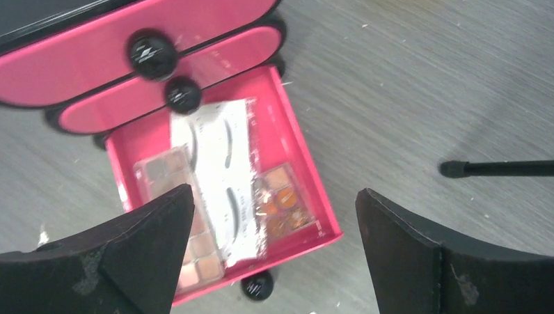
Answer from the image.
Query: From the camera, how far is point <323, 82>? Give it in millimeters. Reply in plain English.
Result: The camera is separated from point <323, 82> by 337 millimeters.
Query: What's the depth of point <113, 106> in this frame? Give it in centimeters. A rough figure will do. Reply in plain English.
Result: The range from the camera to point <113, 106> is 23 centimeters.
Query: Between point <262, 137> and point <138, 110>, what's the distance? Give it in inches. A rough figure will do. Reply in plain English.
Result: The estimated distance from point <138, 110> to point <262, 137> is 5 inches.
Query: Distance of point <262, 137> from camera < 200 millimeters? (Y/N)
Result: N
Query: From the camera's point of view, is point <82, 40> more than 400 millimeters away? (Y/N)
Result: N
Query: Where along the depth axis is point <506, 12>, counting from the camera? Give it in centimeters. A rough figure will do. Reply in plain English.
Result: From the viewpoint of this photo, point <506, 12> is 36 centimeters away.
